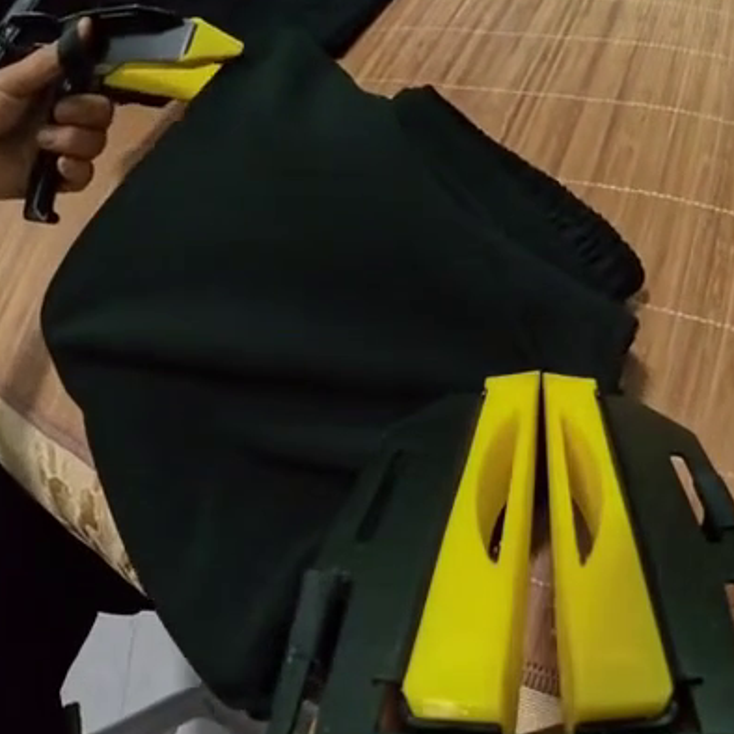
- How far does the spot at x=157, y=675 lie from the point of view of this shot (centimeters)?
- 95.2 cm
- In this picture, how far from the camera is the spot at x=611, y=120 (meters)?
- 0.254 m
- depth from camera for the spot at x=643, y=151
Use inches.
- 9.4 in
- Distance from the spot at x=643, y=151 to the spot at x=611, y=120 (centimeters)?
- 3.1 cm
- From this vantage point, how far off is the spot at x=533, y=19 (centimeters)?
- 31.0 cm
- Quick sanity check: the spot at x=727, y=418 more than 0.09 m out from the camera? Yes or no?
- Yes
